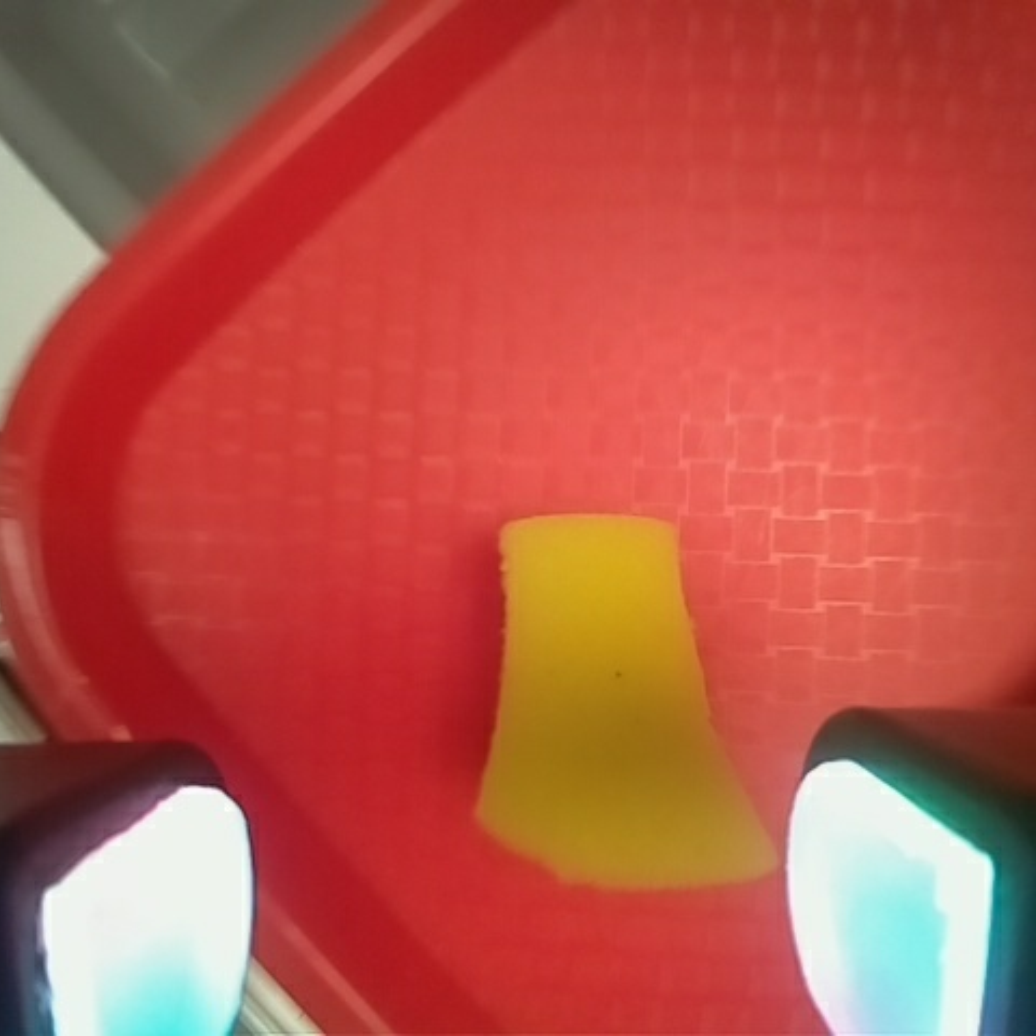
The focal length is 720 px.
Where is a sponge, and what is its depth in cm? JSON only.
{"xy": [609, 715], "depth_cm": 9.9}
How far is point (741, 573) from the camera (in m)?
0.127
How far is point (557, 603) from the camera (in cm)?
10.2
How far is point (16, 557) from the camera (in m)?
0.121
